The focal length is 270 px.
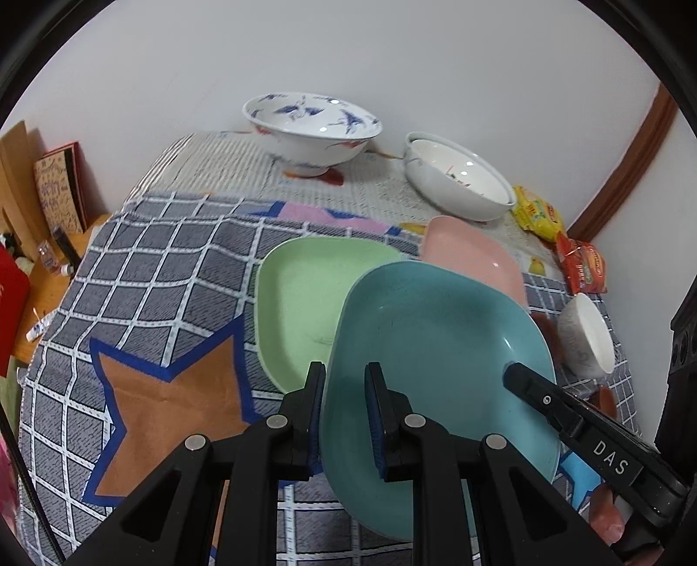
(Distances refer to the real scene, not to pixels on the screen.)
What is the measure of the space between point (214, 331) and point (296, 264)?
0.294 ft

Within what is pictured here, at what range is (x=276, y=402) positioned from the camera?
0.160m

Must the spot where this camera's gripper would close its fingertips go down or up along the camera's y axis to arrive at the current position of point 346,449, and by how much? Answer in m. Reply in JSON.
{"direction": "down", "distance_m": 0.032}

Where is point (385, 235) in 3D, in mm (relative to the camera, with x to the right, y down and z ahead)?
(44, -71, 276)

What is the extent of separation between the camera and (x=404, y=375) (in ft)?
0.463

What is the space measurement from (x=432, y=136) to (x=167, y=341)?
1.583 feet

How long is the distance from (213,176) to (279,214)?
12.4 cm

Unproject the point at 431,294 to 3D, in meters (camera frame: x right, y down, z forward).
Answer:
(0.053, -0.005, 0.159)

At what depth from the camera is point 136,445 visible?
0.112 meters

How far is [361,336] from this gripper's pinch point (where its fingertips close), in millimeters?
22

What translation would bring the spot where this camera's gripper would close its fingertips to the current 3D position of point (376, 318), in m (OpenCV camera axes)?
(0.018, -0.026, 0.018)

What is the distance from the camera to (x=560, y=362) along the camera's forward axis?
0.872ft

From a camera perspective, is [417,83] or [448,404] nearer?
[448,404]

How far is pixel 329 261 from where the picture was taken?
23.4 centimetres

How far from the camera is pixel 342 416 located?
0.119 metres

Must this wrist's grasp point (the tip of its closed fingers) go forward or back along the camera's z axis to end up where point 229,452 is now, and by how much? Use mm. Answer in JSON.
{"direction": "back", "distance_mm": 63}

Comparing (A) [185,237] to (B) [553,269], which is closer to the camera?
(A) [185,237]

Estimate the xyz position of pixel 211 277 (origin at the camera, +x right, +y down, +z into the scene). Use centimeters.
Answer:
(-10.5, -2.0, 19.2)

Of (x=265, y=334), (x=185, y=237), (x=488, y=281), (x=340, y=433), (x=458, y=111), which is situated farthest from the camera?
(x=458, y=111)

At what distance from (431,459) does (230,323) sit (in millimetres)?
165

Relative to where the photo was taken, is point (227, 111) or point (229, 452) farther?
point (227, 111)

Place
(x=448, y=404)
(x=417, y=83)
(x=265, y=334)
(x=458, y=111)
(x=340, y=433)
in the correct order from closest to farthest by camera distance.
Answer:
(x=340, y=433) < (x=448, y=404) < (x=265, y=334) < (x=417, y=83) < (x=458, y=111)

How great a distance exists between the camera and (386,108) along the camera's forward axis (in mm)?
356

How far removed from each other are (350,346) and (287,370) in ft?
0.208

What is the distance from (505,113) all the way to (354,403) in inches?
21.48

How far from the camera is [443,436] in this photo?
6.9 centimetres

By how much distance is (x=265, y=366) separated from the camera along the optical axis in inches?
6.10
